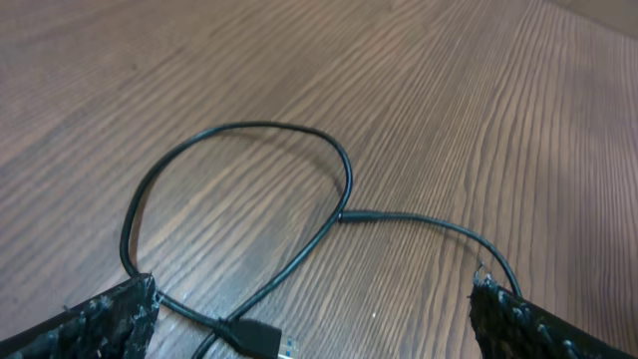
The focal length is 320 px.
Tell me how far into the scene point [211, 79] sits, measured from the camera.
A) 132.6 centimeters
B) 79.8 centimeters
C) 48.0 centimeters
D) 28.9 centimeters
D
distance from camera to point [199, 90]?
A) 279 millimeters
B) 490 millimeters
A
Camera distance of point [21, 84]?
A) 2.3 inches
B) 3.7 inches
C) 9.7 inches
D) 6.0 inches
C
